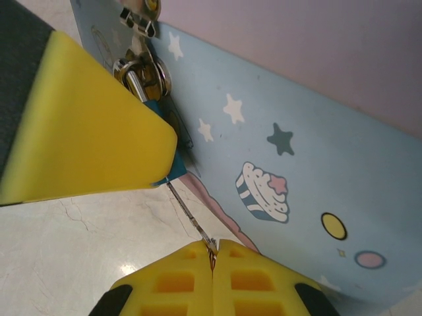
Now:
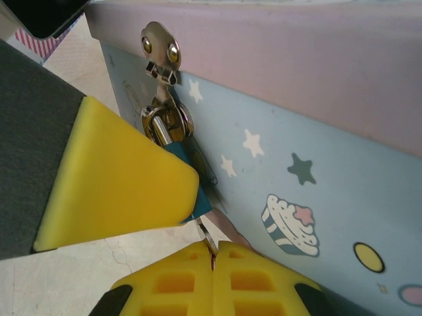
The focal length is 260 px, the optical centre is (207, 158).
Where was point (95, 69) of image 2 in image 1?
[41, 9]
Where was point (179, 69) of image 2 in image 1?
moved
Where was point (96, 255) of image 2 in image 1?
[47, 212]
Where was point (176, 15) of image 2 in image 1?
out of view
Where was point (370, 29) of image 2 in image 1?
out of view
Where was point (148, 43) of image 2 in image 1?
out of view
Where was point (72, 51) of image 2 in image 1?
out of view
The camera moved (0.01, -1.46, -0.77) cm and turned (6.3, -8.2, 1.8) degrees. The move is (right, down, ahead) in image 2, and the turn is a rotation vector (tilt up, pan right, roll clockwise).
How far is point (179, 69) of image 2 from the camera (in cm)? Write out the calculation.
In image 1: it moved, so can't triangulate
Estimated depth ≈ 6.9 cm
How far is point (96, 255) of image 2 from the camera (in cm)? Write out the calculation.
In image 1: (47, 212)
Lens distortion: small
Without the rotation = (47, 212) rotated by (-6.3, 8.2, -1.8) degrees = (93, 242)
Shift in y = 242 − 255 = -13 px
Pixels from centre = 242 − 158 = 84 px
Depth = (focal length × move down − pixels from centre × move ahead) ÷ shift = (260 × (-1.46) − 84 × (-0.77)) ÷ (-13) = (-379.6 − (-64.68)) ÷ (-13) = -314.92 ÷ (-13) = 24.2 cm
